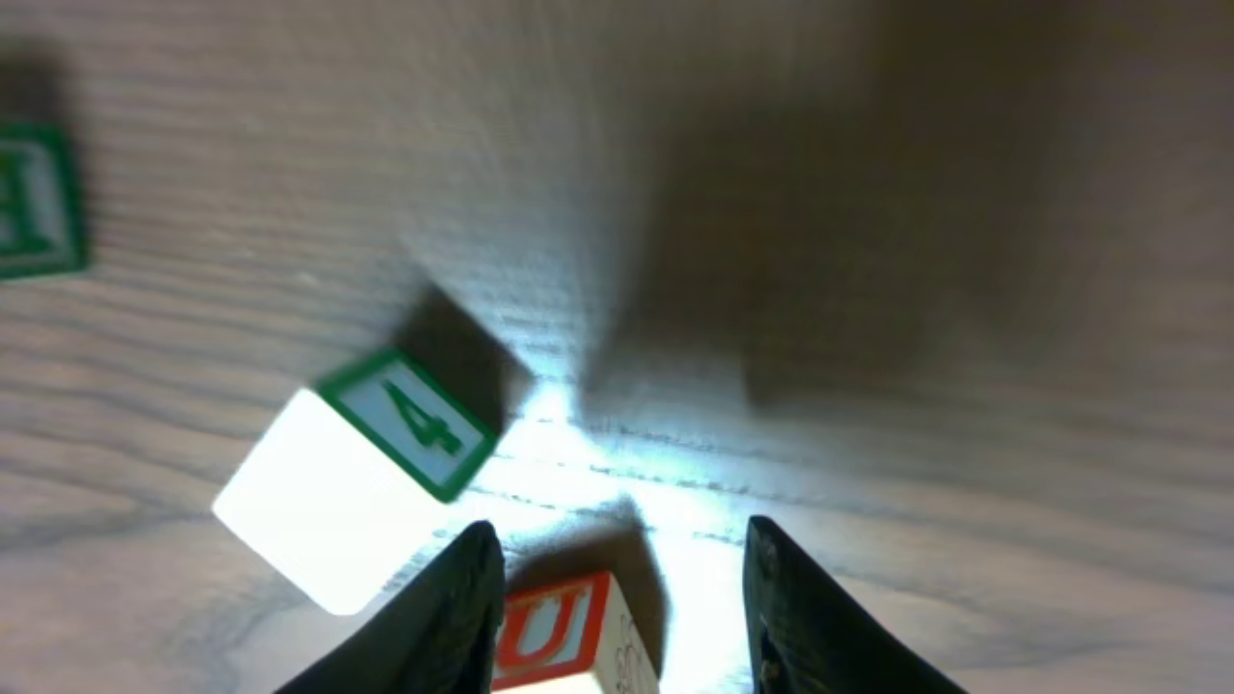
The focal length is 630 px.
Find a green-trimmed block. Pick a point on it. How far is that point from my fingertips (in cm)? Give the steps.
Where the fingertips would meet: pixel (609, 573), depth ≈ 9.5 cm
Green-trimmed block: pixel (41, 201), depth ≈ 12.1 cm
Ahead = object depth - fingertip depth = 12.1 - 9.5 = 2.6 cm
Right of the fingertips ≈ -11.1 cm
Down from the fingertips ≈ -6.3 cm
Straight-line distance = sqrt(ahead^2 + right^2 + down^2) = sqrt(2.6^2 + (-11.1)^2 + (-6.3)^2) = 13.0 cm
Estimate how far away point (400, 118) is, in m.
0.115
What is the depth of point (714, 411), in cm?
11.9
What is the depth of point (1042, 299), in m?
0.107
